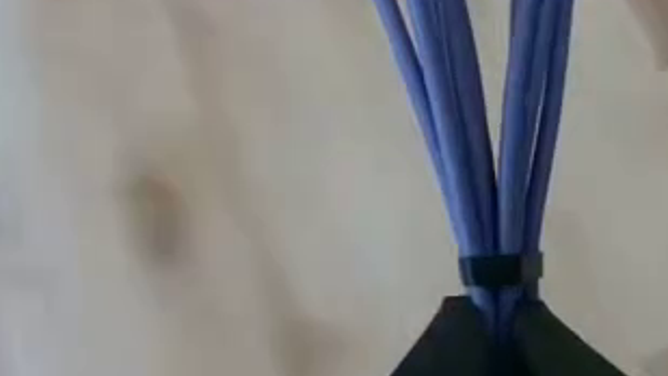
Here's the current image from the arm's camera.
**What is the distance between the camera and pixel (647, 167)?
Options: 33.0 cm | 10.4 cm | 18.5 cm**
18.5 cm

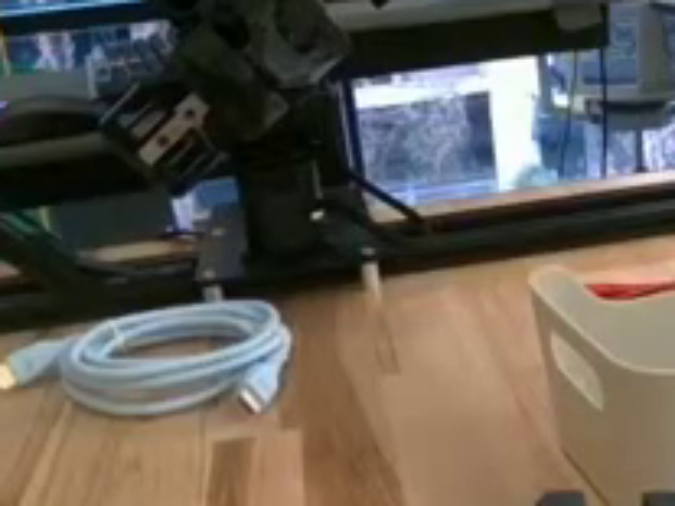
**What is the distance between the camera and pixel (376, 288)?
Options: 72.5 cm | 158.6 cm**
72.5 cm

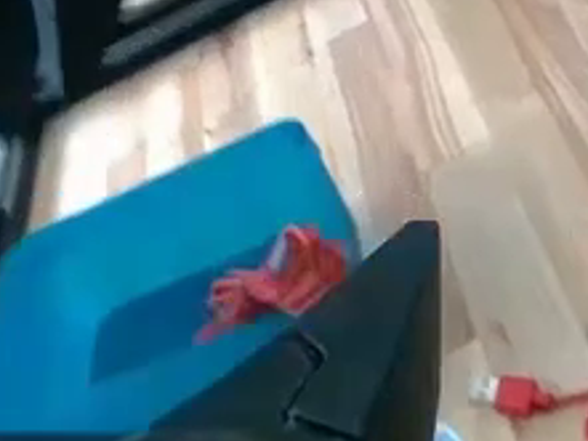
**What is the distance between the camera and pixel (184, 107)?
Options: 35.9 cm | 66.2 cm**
66.2 cm

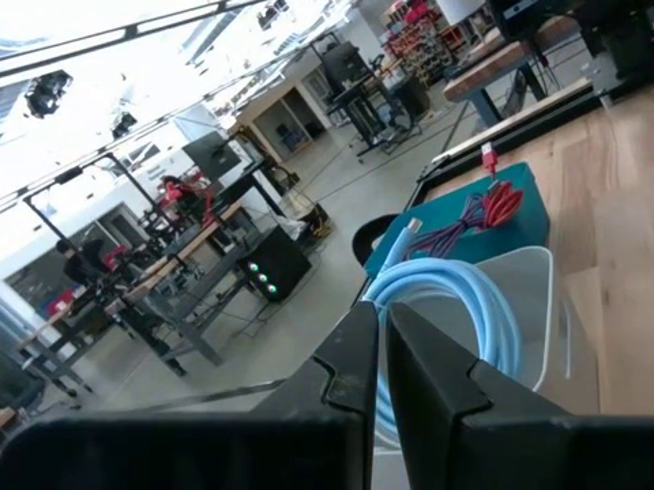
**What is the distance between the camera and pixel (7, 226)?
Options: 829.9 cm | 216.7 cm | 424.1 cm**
424.1 cm

